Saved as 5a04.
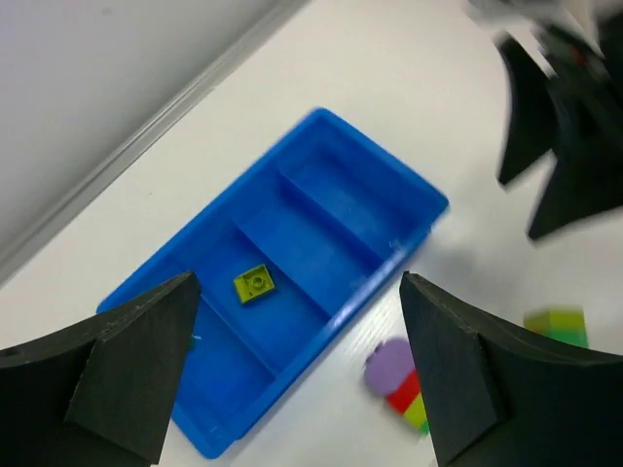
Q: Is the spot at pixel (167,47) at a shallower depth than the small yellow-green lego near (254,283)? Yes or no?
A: no
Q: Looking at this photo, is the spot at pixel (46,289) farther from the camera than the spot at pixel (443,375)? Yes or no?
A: yes
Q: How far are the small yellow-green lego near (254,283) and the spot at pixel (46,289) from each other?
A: ~11.1 inches
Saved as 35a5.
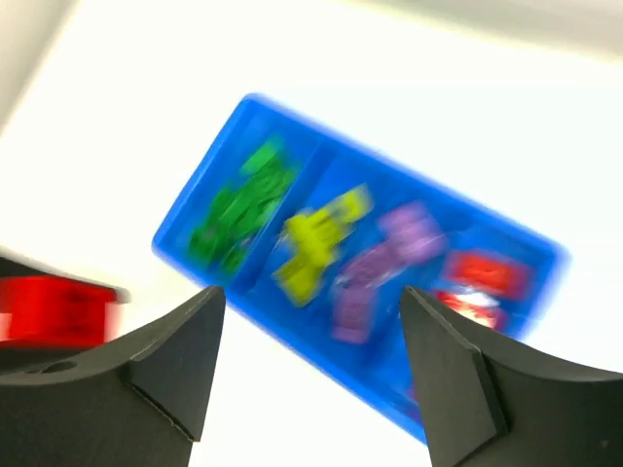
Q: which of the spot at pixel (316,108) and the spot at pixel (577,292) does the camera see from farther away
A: the spot at pixel (316,108)
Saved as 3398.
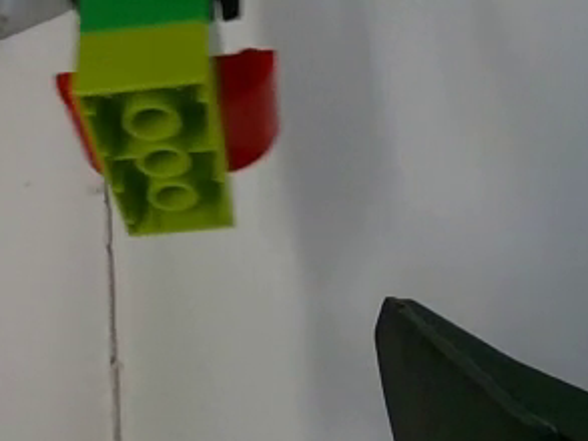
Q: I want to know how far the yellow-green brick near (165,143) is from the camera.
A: ~7.6 inches
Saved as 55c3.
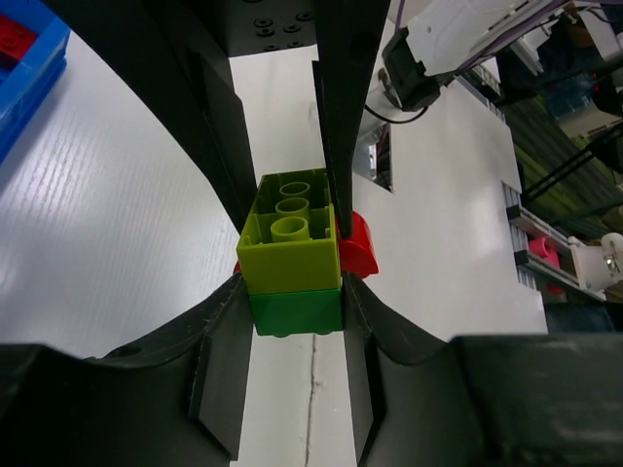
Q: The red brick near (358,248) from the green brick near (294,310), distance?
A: ~1.6 inches
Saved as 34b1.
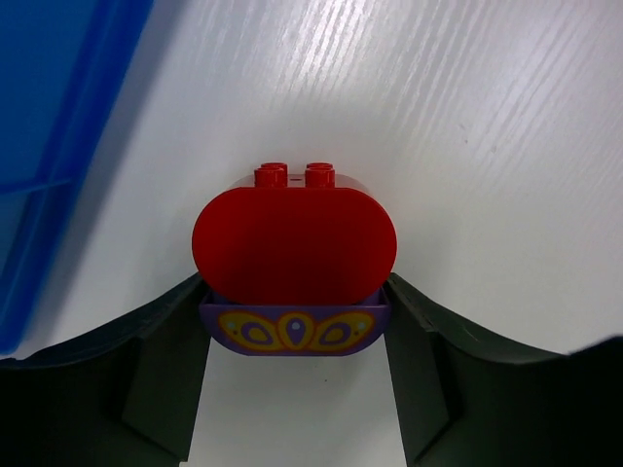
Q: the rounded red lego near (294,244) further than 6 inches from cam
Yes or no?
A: no
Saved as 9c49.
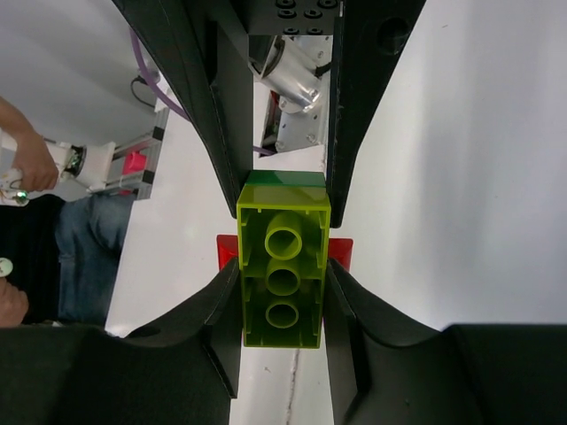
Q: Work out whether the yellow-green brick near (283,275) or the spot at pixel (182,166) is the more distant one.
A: the spot at pixel (182,166)
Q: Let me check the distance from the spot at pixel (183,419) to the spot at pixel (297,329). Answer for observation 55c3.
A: ~2.9 inches
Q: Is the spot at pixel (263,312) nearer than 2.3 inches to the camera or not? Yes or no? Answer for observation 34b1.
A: no
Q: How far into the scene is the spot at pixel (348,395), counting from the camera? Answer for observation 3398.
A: ~14.3 inches
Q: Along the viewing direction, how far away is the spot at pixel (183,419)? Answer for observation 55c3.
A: ~2.6 inches
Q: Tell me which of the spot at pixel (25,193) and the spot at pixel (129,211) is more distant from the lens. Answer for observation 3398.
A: the spot at pixel (25,193)
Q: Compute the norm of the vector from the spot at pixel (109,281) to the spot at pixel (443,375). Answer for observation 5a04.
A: ~19.5 inches
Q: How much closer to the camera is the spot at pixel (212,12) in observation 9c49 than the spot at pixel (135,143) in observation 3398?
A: 3.9 inches
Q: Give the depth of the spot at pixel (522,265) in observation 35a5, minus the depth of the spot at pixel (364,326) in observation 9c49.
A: 11.0 inches
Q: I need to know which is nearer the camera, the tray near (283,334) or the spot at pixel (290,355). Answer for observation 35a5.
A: the tray near (283,334)
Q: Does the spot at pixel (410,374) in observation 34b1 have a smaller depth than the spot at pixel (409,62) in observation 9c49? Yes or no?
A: yes
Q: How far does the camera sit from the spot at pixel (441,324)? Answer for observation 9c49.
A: ~11.9 inches
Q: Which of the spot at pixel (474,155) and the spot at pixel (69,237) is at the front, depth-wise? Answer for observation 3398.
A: the spot at pixel (474,155)
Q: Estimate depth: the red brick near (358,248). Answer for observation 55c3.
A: ~6.2 inches
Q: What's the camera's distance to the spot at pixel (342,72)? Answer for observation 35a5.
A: ~18.3 inches
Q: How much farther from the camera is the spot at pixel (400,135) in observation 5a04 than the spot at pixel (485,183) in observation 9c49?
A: 8.9 inches
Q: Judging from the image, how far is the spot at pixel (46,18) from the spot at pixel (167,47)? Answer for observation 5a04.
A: ~6.2 inches
